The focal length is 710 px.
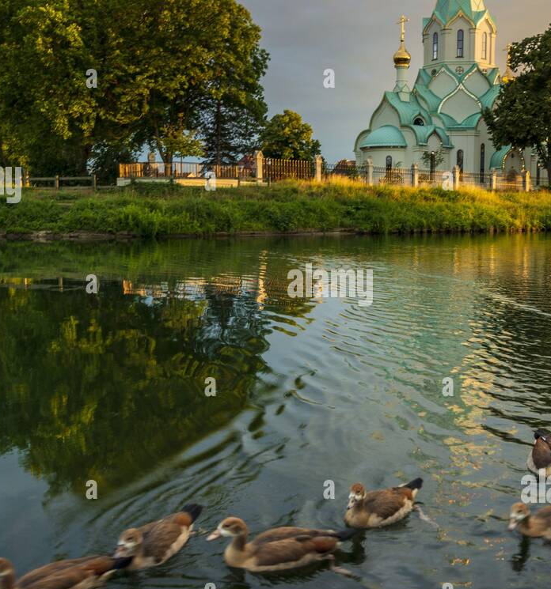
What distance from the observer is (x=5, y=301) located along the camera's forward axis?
845 inches

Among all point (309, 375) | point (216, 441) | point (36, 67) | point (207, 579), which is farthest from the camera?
point (36, 67)

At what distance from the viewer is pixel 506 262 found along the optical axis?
104ft

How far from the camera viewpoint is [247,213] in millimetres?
49081

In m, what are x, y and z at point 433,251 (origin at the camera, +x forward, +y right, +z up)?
(37.60, 8.53, 2.29)

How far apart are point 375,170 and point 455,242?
2127 centimetres

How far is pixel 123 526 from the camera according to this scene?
7.18m

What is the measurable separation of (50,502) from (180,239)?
125 ft

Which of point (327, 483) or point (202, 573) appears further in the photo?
point (327, 483)

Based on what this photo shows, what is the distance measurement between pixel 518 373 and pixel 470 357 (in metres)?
1.30

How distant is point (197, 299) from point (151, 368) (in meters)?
8.12

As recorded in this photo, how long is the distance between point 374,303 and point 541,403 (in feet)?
30.8

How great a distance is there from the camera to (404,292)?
2225 centimetres

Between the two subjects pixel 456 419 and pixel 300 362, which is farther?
pixel 300 362

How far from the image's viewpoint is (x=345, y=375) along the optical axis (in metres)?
12.6

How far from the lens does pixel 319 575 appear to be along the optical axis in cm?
628

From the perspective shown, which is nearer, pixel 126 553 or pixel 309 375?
pixel 126 553

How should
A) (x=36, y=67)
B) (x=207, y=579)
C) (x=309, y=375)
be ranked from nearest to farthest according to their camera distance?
(x=207, y=579), (x=309, y=375), (x=36, y=67)

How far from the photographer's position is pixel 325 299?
21.1 metres

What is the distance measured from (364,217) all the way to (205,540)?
46520 millimetres

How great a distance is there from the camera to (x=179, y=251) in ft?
124

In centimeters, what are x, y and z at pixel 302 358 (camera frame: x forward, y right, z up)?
(1387, 55, -127)

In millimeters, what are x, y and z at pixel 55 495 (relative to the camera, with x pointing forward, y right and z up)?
(8004, -2434, -2248)
